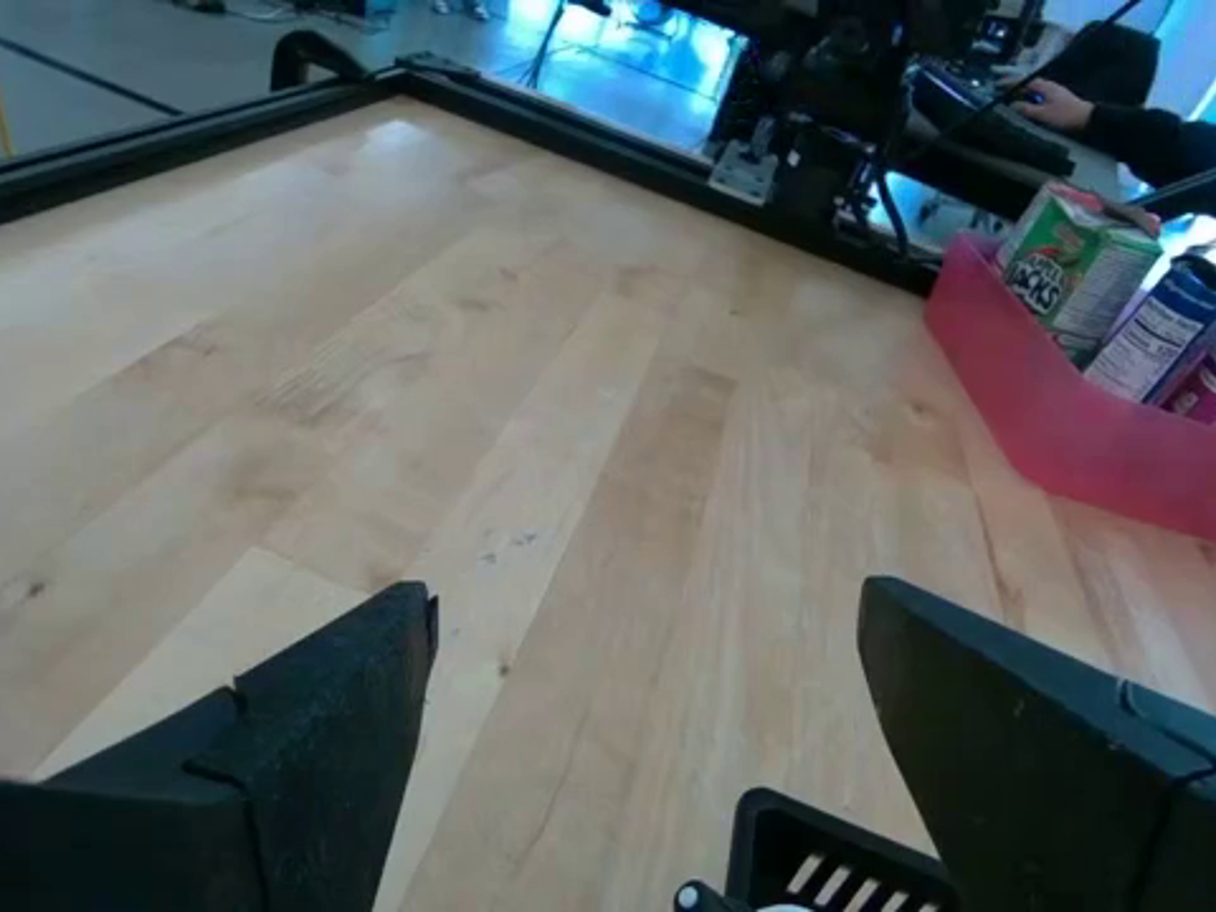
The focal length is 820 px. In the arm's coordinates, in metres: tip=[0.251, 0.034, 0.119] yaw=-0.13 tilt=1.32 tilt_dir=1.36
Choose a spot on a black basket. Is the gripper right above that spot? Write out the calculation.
Black basket: pixel (796, 837)
Going straight down, the gripper lands: below the picture
Gap right in the picture ~ 0.074 m
Gap up in the picture ~ 0.031 m
Picture right, in the arm's axes = (cos(yaw), sin(yaw)) = (cos(-0.13), sin(-0.13)) = (0.992, -0.130)
Picture up, in the arm's axes = (-sin(yaw), cos(yaw)) = (0.130, 0.992)
Move = gap right * picture right + gap up * picture up = 0.074 * (0.992, -0.130) + 0.031 * (0.130, 0.992) = (0.077, 0.021) m
Goal = tip + move = (0.251, 0.034) + (0.077, 0.021) = (0.328, 0.055) m
Length of the move = sqrt(0.077**2 + 0.021**2) = 0.080 m
Lined up (within 0.02 m)? 0.080 >= 0.02, so no
